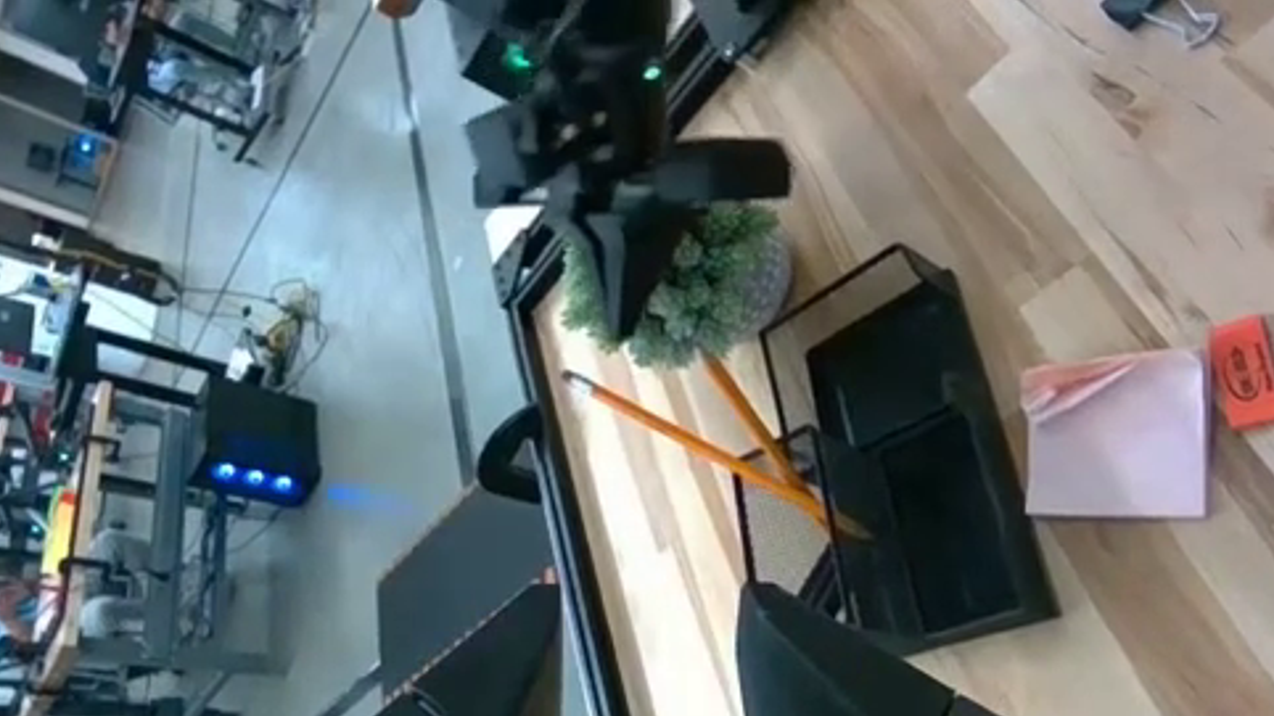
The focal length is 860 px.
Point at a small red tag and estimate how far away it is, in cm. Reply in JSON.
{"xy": [1243, 373], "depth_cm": 36.6}
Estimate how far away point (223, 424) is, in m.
3.624
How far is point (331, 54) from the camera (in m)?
5.033
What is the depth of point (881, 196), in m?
0.550
